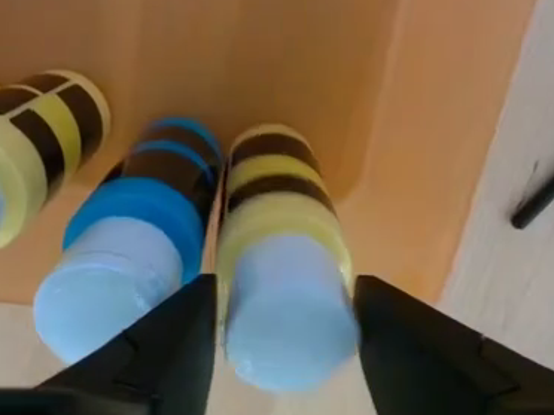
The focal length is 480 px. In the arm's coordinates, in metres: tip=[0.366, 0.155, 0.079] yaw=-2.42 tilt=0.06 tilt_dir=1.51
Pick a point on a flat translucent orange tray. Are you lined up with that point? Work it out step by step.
Flat translucent orange tray: pixel (206, 29)
Going straight down, the gripper lands at: (284, 295)
Gap right in the picture ≈ -0.025 m
Gap up in the picture ≈ 0.055 m
Picture right, in the arm's axes = (cos(yaw), sin(yaw)) = (cos(-2.42), sin(-2.42)) = (-0.751, -0.661)
Picture up, in the arm's axes = (-sin(yaw), cos(yaw)) = (0.661, -0.751)
Move = gap right × picture right + gap up × picture up = -0.025 × (-0.751, -0.661) + 0.055 × (0.661, -0.751) = (0.055, -0.025) m
Target = tip + move = (0.366, 0.155) + (0.055, -0.025) = (0.421, 0.130) m
Distance to move = √(0.055² + (-0.025)²) = 0.060 m
Lined up (within 0.02 m)? 0.060 ≥ 0.02, so no
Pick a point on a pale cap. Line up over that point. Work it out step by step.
Pale cap: pixel (280, 283)
Going straight down, the gripper lands at: (284, 295)
Gap right in the picture ≈ -0.001 m
Gap up in the picture ≈ 0.012 m
Picture right, in the arm's axes = (cos(yaw), sin(yaw)) = (cos(-2.42), sin(-2.42)) = (-0.751, -0.661)
Picture up, in the arm's axes = (-sin(yaw), cos(yaw)) = (0.661, -0.751)
Move = gap right × picture right + gap up × picture up = -0.001 × (-0.751, -0.661) + 0.012 × (0.661, -0.751) = (0.009, -0.008) m
Target = tip + move = (0.366, 0.155) + (0.009, -0.008) = (0.375, 0.147) m
Distance to move = √(0.009² + (-0.008)²) = 0.012 m
Already lined up (within 0.02 m)? 0.012 < 0.02, so yes
